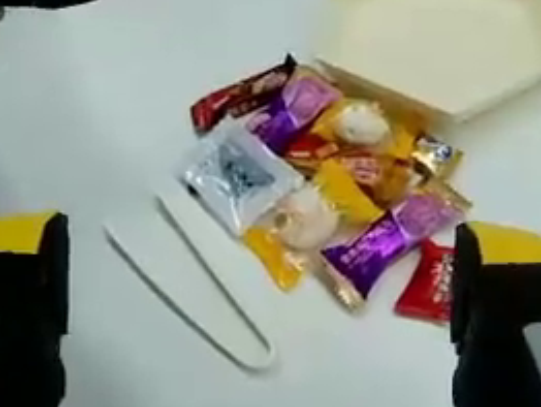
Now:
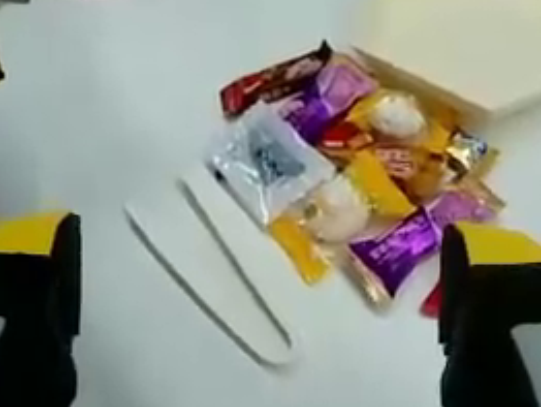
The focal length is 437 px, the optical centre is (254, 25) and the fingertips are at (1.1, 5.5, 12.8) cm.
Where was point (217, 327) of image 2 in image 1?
[197, 334]
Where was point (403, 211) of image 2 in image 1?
[371, 216]
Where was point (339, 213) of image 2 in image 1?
[309, 221]
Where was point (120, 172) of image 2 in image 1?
[96, 190]
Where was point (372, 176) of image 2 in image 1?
[339, 184]
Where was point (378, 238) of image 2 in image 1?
[348, 243]
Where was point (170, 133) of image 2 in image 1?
[143, 150]
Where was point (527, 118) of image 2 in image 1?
[489, 120]
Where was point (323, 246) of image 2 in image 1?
[295, 253]
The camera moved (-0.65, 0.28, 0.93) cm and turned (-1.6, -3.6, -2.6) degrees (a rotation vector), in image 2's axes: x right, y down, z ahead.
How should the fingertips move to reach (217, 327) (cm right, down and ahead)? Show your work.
Same point in image 1: (197, 334)
Lens distortion: too large to triangulate
Depth by eye ≈ 18.8 cm
Right of the camera ≈ -1.9 cm
Down from the camera ≈ 15.7 cm
From the fingertips = (right, down, depth) − fingertips = (-1.9, 15.7, 18.8) − (1.1, 5.5, 12.8) = (-3.0, 10.2, 6.0) cm
Between the fingers? no
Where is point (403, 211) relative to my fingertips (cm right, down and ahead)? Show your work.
Same point in image 1: (371, 216)
Lens distortion: too large to triangulate
Depth by eye ≈ 20.9 cm
Right of the camera ≈ 8.0 cm
Down from the camera ≈ 10.0 cm
From the fingertips = (right, down, depth) − fingertips = (8.0, 10.0, 20.9) − (1.1, 5.5, 12.8) = (6.9, 4.5, 8.1) cm
Between the fingers? no
